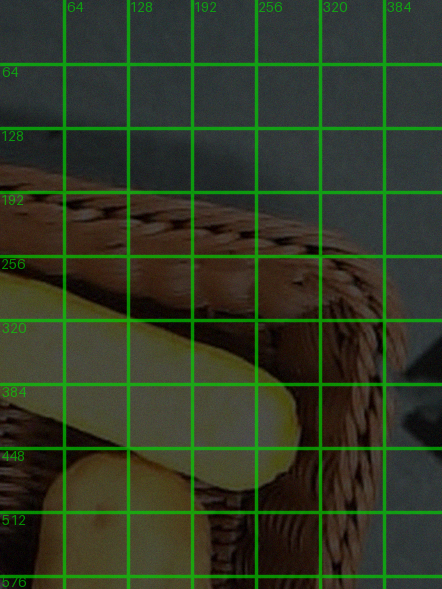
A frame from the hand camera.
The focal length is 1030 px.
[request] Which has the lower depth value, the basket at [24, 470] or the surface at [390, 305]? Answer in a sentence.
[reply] In the comparison between the basket at [24, 470] and the surface at [390, 305], the closer to the camera is the surface at [390, 305].
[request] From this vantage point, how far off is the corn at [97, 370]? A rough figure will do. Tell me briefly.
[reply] The corn at [97, 370] is at a depth of 31cm.
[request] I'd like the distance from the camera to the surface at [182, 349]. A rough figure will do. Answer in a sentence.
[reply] Along the camera's viewing axis, the surface at [182, 349] is 32cm out.
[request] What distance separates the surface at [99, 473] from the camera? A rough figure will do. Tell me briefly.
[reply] The surface at [99, 473] is at a depth of 32cm.
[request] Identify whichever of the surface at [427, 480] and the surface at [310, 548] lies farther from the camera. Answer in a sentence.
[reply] Ranking the surface at [427, 480] and the surface at [310, 548] by depth, the farther comes out as the surface at [427, 480].
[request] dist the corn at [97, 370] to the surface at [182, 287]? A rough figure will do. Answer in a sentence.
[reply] Going straight from the corn at [97, 370] to the surface at [182, 287] covers 4cm.
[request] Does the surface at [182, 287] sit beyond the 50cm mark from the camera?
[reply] nope
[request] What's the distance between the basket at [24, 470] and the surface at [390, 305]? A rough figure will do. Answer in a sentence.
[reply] The distance of the basket at [24, 470] from the surface at [390, 305] is about 15cm.
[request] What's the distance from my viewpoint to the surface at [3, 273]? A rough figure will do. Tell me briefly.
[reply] From the lens, the surface at [3, 273] is about 33cm away.
